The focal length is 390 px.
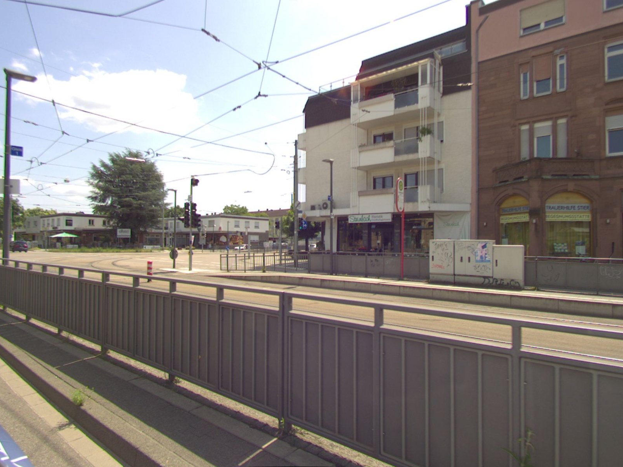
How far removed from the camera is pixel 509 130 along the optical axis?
21035 mm

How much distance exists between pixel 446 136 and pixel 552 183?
6.39m

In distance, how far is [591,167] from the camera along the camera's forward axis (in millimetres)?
18663

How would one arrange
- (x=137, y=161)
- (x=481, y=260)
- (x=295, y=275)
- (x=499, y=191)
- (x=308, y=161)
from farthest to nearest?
(x=137, y=161) → (x=308, y=161) → (x=499, y=191) → (x=295, y=275) → (x=481, y=260)

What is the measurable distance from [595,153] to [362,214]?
11.9 m

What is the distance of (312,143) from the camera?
29.3 metres

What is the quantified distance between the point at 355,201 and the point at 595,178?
1209 cm

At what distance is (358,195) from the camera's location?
81.0ft

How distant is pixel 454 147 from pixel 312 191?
34.8 ft

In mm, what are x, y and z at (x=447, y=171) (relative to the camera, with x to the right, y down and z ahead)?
(7921, -3530, 23084)

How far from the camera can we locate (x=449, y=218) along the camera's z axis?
2296cm

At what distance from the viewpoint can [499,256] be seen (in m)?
11.9

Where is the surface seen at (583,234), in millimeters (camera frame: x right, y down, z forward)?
(12837, 25, 18950)

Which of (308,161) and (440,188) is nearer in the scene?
(440,188)

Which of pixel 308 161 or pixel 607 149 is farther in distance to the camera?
pixel 308 161

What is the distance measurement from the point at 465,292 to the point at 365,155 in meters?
15.2

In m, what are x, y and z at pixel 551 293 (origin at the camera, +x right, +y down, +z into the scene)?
(5.67, 1.37, 9.43)

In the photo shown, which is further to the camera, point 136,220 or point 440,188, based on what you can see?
point 136,220

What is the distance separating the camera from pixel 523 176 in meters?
19.5

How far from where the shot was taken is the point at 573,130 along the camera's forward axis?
1933 cm

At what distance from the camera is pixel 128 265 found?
17.2 m

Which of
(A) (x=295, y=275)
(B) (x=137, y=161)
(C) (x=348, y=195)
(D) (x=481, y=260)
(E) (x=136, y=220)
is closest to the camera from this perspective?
(D) (x=481, y=260)

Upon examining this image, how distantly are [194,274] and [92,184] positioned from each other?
6576 centimetres
